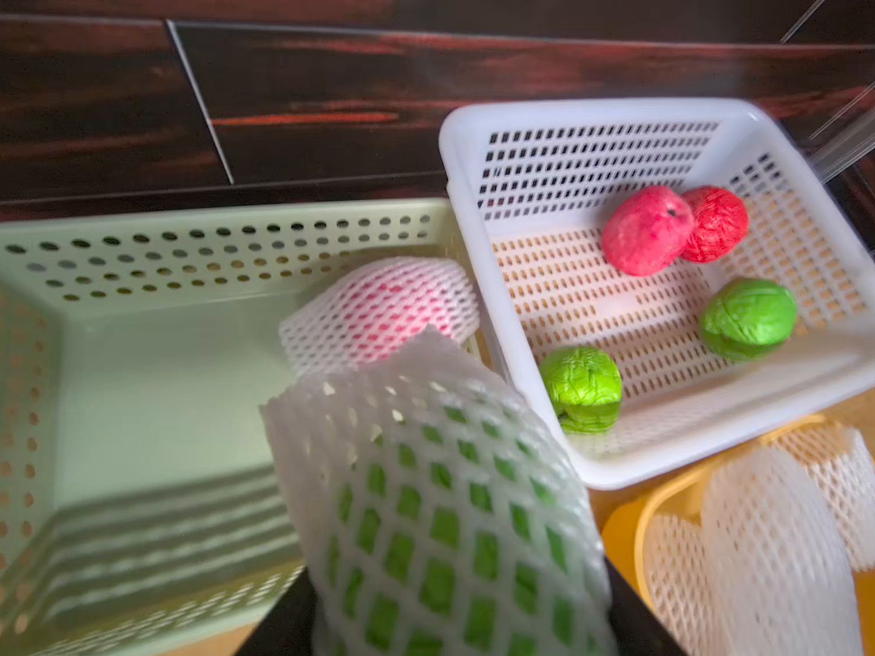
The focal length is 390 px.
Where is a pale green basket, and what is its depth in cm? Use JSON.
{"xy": [1, 372], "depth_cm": 21.3}
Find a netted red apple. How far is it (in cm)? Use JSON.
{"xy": [380, 312], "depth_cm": 24.3}
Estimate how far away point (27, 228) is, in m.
0.203
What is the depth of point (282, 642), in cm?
6.8
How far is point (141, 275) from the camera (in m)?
0.251
